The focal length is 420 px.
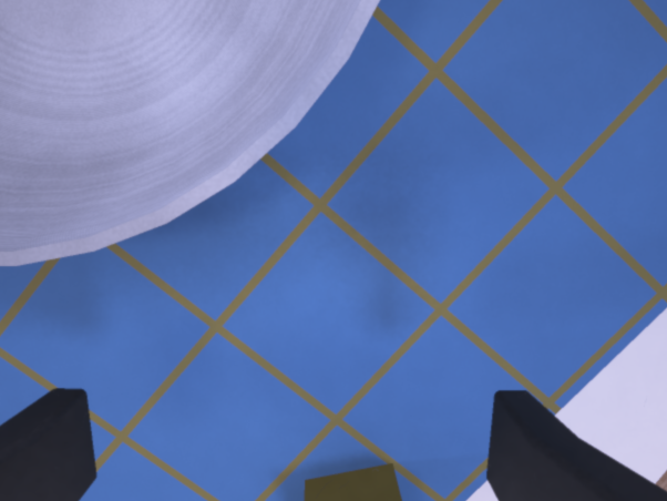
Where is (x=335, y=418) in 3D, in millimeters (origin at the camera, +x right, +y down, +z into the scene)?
(1, 61, 153)

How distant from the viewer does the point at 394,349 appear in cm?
14.9

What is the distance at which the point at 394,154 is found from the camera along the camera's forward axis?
0.448ft

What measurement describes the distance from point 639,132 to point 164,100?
148 mm

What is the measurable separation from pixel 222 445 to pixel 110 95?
122mm

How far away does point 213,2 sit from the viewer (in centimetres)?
12.2

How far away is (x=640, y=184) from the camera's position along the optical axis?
141mm

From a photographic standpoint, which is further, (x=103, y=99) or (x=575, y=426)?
(x=575, y=426)

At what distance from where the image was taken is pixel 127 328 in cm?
14.4

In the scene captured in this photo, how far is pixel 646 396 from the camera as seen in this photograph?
156 mm

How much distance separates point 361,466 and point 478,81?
139 millimetres

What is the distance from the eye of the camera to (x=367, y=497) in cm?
14.3

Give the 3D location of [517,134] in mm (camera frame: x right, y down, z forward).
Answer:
(59, -37, 137)

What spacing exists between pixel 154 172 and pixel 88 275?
0.06 meters

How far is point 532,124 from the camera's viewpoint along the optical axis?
136 mm

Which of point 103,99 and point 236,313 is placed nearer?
point 103,99

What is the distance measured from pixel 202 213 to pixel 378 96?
0.07 meters

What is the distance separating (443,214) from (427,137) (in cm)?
2.5

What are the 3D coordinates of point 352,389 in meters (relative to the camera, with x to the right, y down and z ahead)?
(0.007, 0.050, 0.151)

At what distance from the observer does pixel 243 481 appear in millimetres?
156
